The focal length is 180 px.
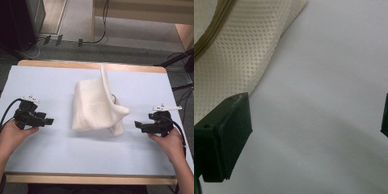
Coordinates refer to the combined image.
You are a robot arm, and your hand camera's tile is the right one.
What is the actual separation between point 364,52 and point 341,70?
0.097 feet

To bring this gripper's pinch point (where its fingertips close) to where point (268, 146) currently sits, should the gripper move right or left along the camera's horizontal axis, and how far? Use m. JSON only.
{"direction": "left", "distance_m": 0.036}

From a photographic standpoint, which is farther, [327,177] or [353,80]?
[353,80]

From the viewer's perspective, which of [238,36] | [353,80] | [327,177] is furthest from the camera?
[238,36]

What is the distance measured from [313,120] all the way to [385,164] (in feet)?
0.20

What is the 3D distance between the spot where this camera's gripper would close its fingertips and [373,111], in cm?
5.1

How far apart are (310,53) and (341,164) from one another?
0.351 ft

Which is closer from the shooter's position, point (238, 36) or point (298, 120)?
point (298, 120)

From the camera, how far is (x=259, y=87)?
0.17m

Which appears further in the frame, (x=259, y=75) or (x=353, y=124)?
(x=259, y=75)

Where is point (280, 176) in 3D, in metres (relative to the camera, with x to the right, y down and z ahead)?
(-0.007, 0.058, 0.128)

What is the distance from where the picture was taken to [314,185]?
12.0 centimetres

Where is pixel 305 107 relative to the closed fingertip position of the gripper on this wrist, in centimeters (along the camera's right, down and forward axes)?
(-0.6, 0.2, 3.9)

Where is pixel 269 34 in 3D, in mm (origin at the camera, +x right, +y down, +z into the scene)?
(-22, -65, 185)

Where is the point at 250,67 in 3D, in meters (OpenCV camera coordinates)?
(-0.040, -0.030, 0.180)

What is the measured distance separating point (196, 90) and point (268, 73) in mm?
71

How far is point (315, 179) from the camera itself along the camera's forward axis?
121 millimetres

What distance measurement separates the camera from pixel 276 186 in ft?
0.41

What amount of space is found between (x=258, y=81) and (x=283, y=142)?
65 millimetres

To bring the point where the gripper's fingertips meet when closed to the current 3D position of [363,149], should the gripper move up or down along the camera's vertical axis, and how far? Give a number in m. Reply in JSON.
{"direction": "down", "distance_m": 0.032}

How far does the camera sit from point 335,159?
12.4 cm

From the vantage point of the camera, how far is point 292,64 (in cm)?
17.2

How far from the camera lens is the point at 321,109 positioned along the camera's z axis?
145 mm

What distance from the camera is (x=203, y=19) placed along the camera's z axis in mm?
123

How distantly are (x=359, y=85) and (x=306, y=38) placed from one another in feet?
0.25

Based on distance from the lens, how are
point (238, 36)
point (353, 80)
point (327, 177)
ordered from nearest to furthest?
1. point (327, 177)
2. point (353, 80)
3. point (238, 36)

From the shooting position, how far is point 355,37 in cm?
17.3
